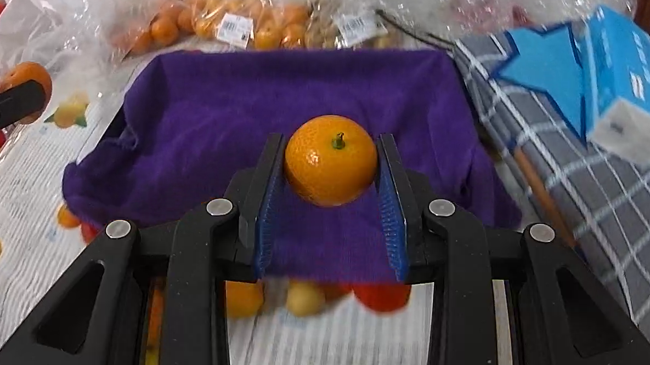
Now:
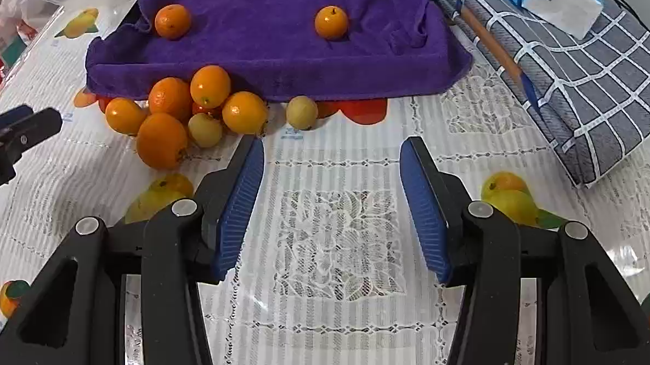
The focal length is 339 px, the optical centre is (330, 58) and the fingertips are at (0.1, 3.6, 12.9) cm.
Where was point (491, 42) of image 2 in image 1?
[547, 203]
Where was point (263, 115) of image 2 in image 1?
[258, 303]
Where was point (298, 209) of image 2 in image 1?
out of view
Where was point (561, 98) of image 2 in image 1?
[618, 288]
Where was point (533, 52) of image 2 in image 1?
[598, 228]
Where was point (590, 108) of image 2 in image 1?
[645, 284]
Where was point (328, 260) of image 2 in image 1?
out of view
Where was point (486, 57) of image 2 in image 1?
[538, 213]
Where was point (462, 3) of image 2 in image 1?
[517, 144]
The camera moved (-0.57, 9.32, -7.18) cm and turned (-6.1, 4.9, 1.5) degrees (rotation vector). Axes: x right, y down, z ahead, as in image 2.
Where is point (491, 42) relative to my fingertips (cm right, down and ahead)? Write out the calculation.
Match in image 1: (547, 203)
Lens distortion: too large to triangulate
Estimated depth: about 28.7 cm
Right of the camera: about 14.8 cm
Down from the camera: about -1.5 cm
Offset = (right, down, depth) - fingertips = (14.8, -1.5, 28.7) - (0.1, 3.6, 12.9) = (14.7, -5.1, 15.8) cm
Between the fingers? no
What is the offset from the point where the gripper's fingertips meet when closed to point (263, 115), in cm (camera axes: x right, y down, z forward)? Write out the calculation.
Match in image 1: (258, 303)
Lens distortion: too large to triangulate
Estimated depth: about 25.1 cm
Right of the camera: about -5.1 cm
Down from the camera: about 4.4 cm
Offset = (right, down, depth) - fingertips = (-5.1, 4.4, 25.1) - (0.1, 3.6, 12.9) = (-5.2, 0.8, 12.2) cm
Between the fingers? no
